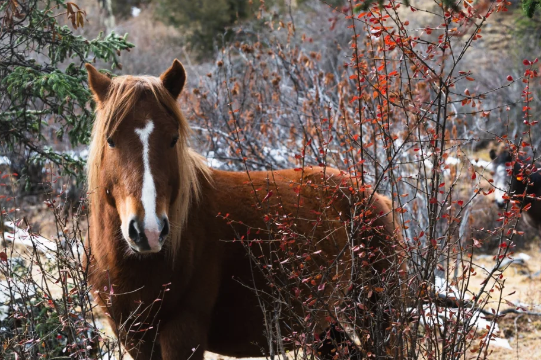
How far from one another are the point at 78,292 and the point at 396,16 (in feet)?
5.30

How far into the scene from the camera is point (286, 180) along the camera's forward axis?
4.12 m

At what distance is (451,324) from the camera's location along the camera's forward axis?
2746 millimetres

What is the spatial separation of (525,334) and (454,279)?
4.24 metres

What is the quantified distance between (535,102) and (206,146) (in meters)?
8.85

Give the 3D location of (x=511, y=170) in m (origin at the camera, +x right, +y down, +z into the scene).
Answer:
(0.93, -0.04, 2.76)

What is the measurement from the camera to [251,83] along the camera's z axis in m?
9.52

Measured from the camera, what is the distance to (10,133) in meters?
4.50

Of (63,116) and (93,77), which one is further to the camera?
(63,116)

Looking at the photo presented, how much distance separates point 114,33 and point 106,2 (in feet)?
44.3

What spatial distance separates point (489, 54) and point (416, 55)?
725 inches

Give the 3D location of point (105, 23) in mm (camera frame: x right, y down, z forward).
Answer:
(-4124, -3906, 18394)

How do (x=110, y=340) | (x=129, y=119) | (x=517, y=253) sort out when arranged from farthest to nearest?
(x=517, y=253)
(x=129, y=119)
(x=110, y=340)

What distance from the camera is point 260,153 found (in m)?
7.68

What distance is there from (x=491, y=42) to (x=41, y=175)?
580 inches

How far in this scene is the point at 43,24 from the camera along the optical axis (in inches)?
178

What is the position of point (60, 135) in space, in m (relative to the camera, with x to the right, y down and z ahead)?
(-1.30, -0.27, 4.52)

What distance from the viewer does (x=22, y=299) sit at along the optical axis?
9.41ft

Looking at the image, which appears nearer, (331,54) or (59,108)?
(59,108)

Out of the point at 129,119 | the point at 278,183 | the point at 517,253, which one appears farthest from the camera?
the point at 517,253

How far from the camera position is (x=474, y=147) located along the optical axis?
13398mm

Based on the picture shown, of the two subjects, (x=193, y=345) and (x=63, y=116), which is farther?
(x=63, y=116)

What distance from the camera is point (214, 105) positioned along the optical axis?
8.75 metres
